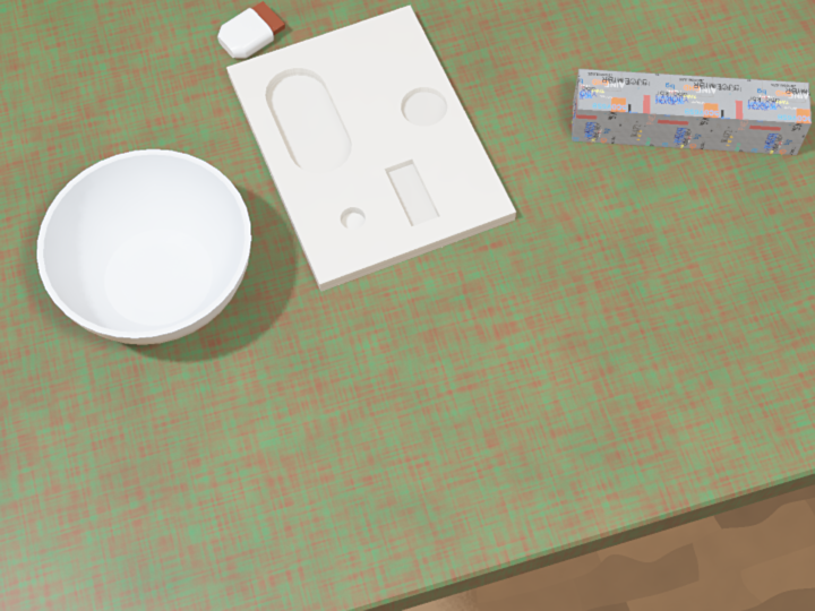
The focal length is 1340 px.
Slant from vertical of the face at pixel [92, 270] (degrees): 47°
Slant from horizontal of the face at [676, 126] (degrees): 90°
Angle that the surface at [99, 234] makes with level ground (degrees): 50°
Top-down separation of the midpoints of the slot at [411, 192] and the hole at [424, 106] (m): 0.059 m
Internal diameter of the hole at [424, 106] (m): 0.028 m
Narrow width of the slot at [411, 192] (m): 0.018 m
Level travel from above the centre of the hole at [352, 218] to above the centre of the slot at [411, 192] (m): 0.037 m
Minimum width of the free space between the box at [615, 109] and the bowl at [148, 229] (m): 0.197 m
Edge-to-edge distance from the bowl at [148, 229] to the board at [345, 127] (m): 0.035 m
